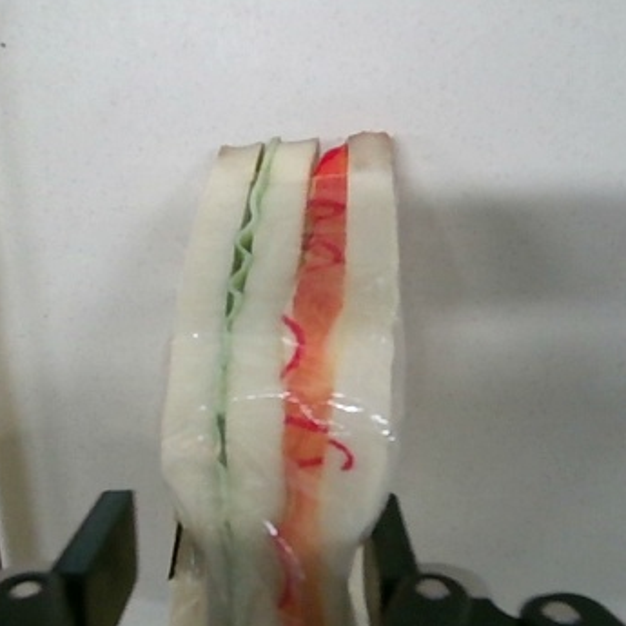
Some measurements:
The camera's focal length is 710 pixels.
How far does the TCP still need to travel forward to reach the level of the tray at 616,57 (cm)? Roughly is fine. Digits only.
3
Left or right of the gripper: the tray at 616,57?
right
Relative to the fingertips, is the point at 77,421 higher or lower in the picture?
higher
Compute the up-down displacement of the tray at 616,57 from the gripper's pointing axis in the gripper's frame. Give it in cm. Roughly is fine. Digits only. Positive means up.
+11
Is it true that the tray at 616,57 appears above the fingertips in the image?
yes
